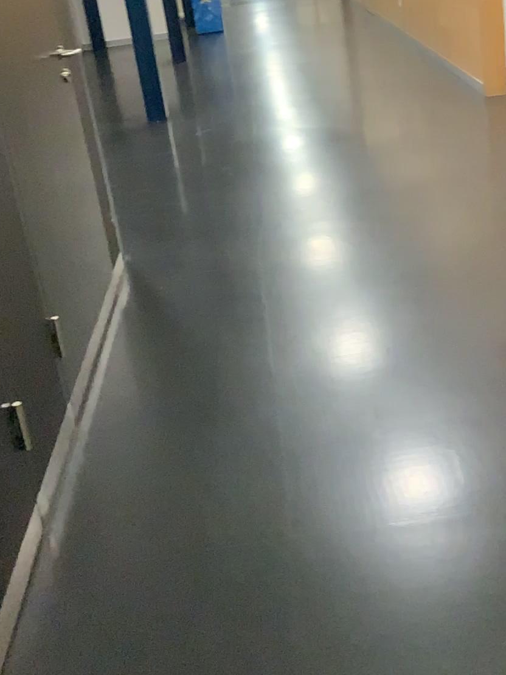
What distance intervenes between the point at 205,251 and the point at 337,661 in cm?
256

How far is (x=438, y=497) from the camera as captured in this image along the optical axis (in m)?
2.40

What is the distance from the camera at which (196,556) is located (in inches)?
92.7

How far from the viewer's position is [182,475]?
8.84 feet

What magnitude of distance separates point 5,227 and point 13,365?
1.25 feet

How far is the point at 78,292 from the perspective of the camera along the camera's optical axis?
3.76 meters

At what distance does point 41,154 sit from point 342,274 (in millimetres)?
1289

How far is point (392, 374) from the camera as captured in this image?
3021 millimetres

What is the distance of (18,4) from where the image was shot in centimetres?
313

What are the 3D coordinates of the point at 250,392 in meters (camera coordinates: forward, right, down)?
(3.06, 0.00, 0.17)

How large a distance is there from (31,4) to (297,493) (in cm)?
189

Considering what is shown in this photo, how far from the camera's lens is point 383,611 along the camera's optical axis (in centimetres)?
208

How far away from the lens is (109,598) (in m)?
2.26

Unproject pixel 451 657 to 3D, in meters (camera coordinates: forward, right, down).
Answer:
(1.93, 0.39, 0.61)

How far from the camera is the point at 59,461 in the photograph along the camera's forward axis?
283 cm

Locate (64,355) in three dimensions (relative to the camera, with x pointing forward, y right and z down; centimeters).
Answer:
(339, -65, 6)
